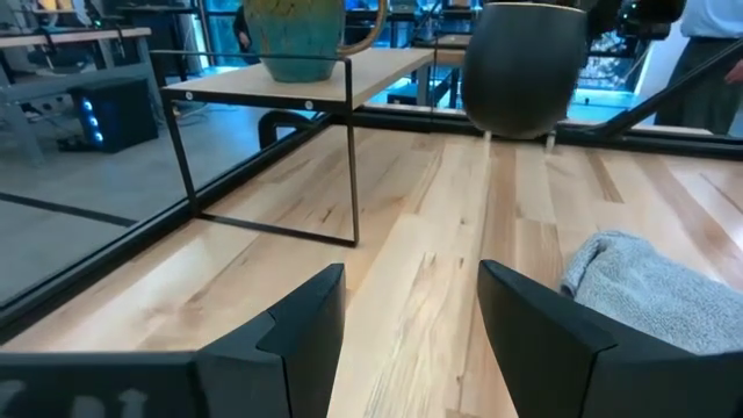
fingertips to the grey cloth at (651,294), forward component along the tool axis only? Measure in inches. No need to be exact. 6 in
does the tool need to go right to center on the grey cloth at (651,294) yep
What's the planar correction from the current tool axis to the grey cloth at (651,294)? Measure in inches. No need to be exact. right 8 in, then down 4 in
